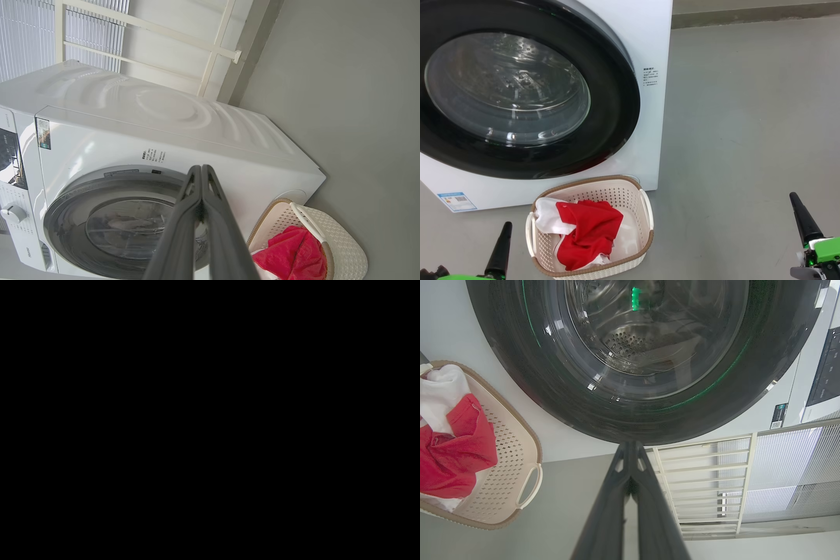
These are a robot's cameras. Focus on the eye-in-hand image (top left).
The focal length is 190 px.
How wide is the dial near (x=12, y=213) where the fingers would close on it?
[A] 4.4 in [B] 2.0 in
B
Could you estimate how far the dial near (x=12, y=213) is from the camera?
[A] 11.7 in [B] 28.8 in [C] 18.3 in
C
